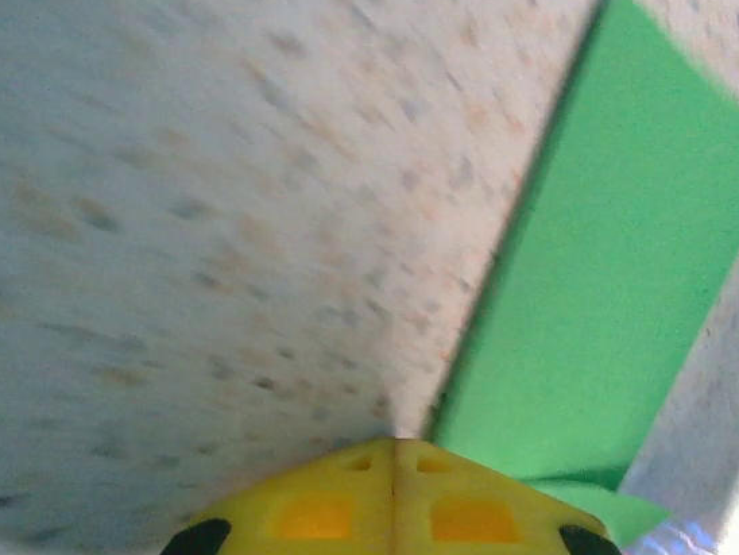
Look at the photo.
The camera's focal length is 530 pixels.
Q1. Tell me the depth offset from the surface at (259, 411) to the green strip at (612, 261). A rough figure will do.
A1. 4 centimetres

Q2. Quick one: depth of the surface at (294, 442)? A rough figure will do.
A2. 8 centimetres

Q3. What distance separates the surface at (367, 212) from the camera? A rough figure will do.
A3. 7 centimetres

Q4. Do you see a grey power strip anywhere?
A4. no

